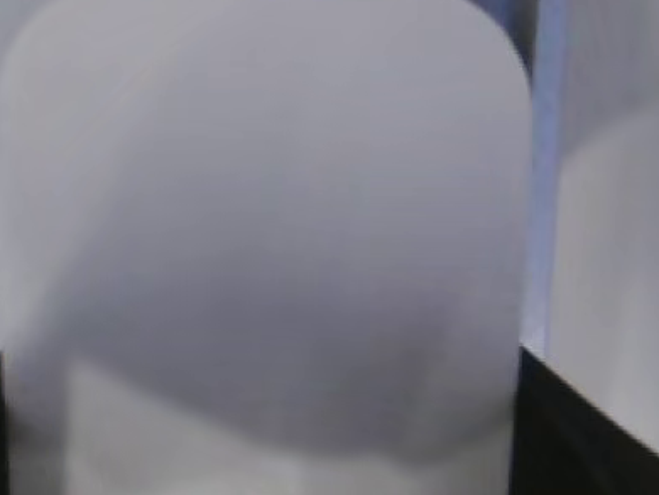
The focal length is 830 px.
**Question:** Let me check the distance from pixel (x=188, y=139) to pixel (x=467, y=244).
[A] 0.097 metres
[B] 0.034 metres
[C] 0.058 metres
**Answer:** B

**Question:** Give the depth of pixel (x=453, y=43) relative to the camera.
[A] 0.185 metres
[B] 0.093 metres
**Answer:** B

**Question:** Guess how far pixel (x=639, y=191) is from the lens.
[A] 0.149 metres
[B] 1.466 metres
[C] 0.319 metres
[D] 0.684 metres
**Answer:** A

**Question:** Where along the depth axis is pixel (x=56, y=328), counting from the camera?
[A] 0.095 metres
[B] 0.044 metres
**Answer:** A

